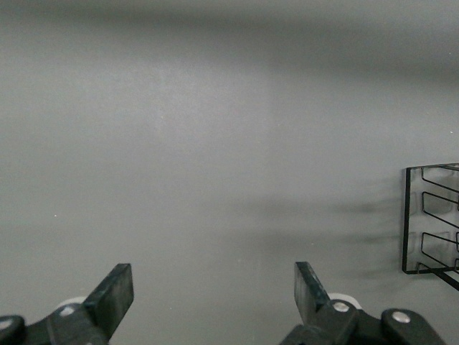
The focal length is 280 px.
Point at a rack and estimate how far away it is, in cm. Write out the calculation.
Position in the image: (431, 226)
Opposite edges: (430, 165), (430, 272)
Span in pixels = 272 - 165 = 107 px
Physical span ≈ 22.5 cm
Distance = focal length * physical span / span in pixels = 280 * 22.5 / 107 = 58.9 cm
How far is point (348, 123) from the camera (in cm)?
54.7
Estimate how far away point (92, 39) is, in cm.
52.5
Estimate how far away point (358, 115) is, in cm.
54.5
